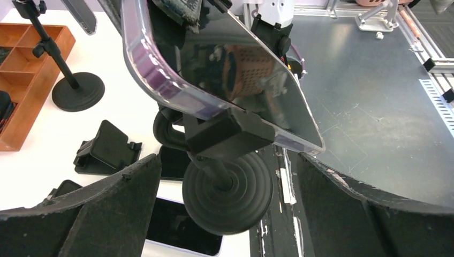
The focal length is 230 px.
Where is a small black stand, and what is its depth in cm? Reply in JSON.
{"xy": [106, 153], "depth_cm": 39.2}
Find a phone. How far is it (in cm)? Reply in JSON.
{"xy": [174, 232], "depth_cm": 38.9}
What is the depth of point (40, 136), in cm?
48.1
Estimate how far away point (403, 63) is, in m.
0.662
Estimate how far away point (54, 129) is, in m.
0.492
